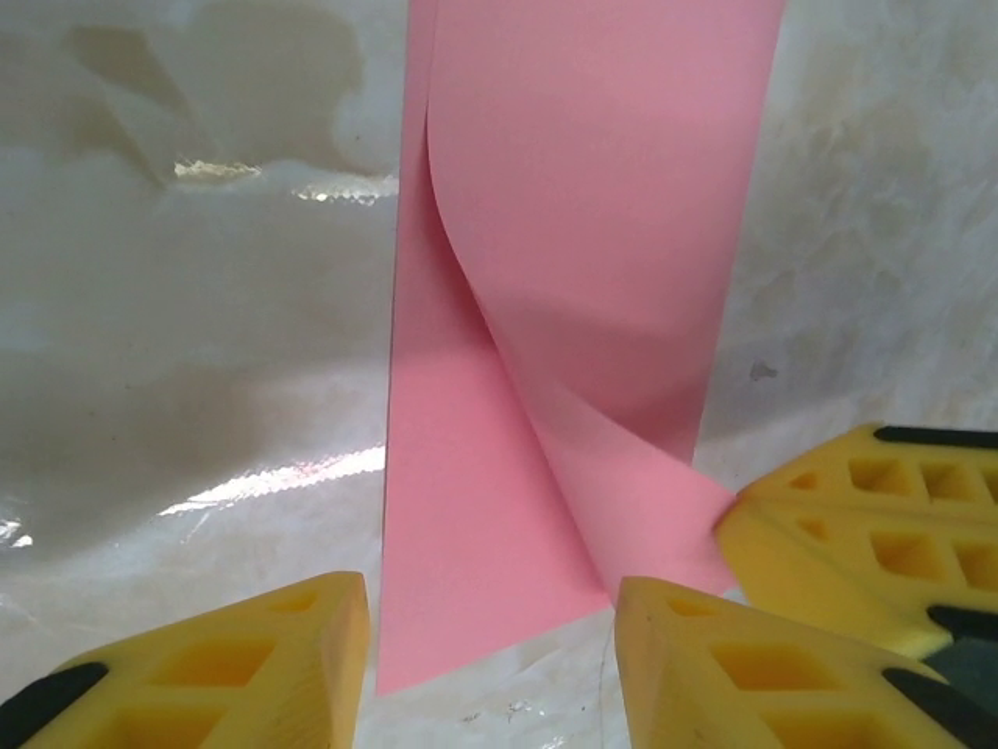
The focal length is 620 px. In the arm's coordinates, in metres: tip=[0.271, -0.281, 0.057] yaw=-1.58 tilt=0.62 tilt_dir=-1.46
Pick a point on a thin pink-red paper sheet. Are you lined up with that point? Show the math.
Thin pink-red paper sheet: at (580, 136)
Spot straight below the gripper: (375, 483)
Offset right in the picture ~ 0.049 m
Offset up in the picture ~ 0.066 m
Picture right, in the arm's axes = (cos(yaw), sin(yaw)) = (cos(-1.58), sin(-1.58)) = (-0.009, -1.000)
Picture up, in the arm's axes = (-sin(yaw), cos(yaw)) = (1.000, -0.009)
Move = offset right * picture right + offset up * picture up = 0.049 * (-0.009, -1.000) + 0.066 * (1.000, -0.009) = (0.066, -0.050) m
Goal = tip + move = (0.271, -0.281) + (0.066, -0.050) = (0.337, -0.331) m
Distance to move = sqrt(0.066**2 + (-0.050)**2) = 0.083 m
Lined up (within 0.02 m)? 0.083 >= 0.02, so no
